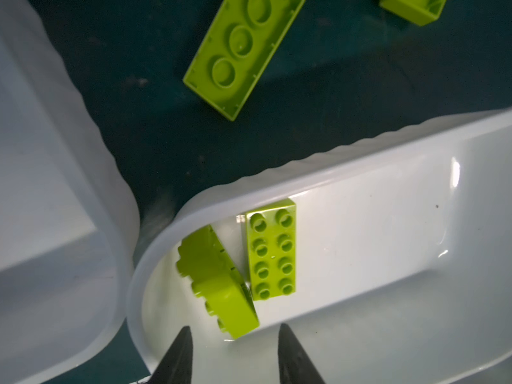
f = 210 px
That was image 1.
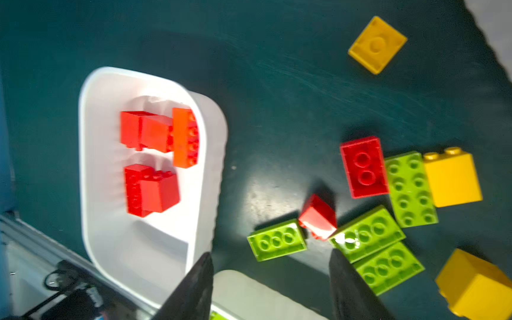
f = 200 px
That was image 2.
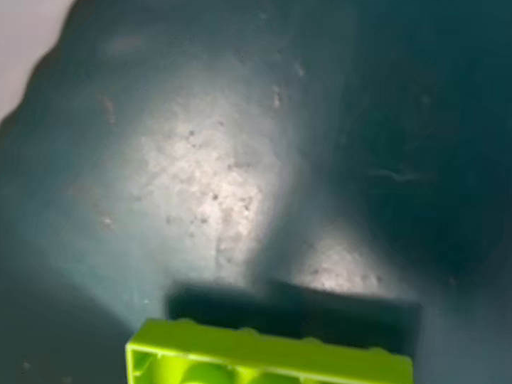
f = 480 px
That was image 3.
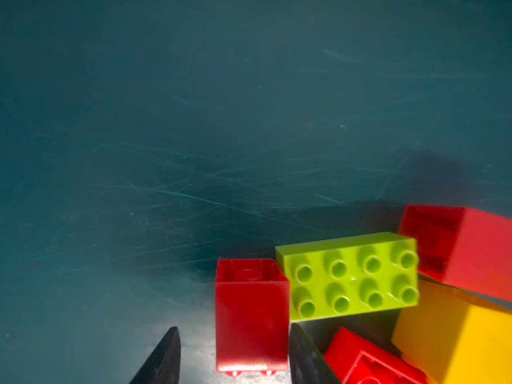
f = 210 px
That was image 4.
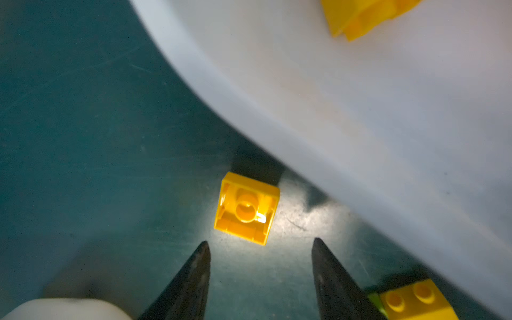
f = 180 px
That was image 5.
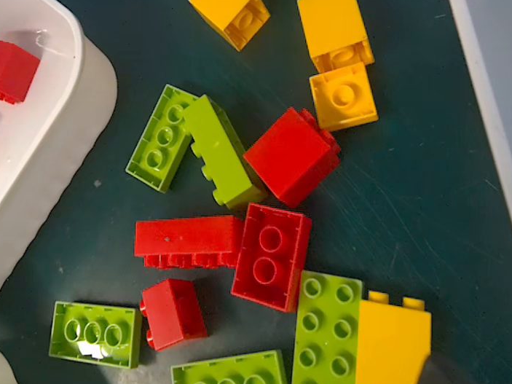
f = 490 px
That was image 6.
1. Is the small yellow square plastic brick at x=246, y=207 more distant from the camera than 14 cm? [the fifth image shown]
No.
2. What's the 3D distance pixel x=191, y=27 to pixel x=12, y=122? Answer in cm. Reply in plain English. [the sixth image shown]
The Euclidean distance from pixel x=191, y=27 to pixel x=12, y=122 measures 18 cm.
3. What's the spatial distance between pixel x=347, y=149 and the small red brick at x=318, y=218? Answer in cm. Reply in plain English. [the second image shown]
The small red brick at x=318, y=218 lies at a distance from pixel x=347, y=149 of about 7 cm.
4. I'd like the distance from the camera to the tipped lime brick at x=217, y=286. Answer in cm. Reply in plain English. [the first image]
The tipped lime brick at x=217, y=286 appears at a camera distance of 12 cm.
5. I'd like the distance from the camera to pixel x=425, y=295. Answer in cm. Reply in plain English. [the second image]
The distance from the camera to pixel x=425, y=295 comes out to 20 cm.
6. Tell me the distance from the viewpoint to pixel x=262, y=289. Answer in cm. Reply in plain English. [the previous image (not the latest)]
Judging by eye, pixel x=262, y=289 is 13 cm from the camera.
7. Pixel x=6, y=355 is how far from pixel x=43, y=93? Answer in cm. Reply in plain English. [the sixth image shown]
The direct distance between pixel x=43, y=93 and pixel x=6, y=355 works out to 19 cm.
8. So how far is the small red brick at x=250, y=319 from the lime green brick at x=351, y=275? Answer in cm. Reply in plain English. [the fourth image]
The estimated distance from the lime green brick at x=351, y=275 to the small red brick at x=250, y=319 is 5 cm.
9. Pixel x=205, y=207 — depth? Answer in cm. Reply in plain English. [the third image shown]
From where the picture was taken, pixel x=205, y=207 is about 11 cm away.
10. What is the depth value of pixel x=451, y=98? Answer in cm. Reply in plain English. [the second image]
Pixel x=451, y=98 sits 16 cm from the camera.
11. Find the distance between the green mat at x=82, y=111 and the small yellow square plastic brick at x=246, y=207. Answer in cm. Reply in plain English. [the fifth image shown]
The distance separating the green mat at x=82, y=111 and the small yellow square plastic brick at x=246, y=207 is roughly 12 cm.
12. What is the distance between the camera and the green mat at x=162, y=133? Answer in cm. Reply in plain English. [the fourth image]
The distance from the camera to the green mat at x=162, y=133 is 11 cm.
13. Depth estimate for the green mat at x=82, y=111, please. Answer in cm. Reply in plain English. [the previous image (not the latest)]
The green mat at x=82, y=111 sits 11 cm from the camera.
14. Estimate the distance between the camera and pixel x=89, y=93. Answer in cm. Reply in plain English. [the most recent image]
The z-distance from the camera to pixel x=89, y=93 is 32 cm.
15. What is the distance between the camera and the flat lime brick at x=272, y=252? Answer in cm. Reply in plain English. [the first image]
Looking through the camera, the flat lime brick at x=272, y=252 is about 14 cm away.
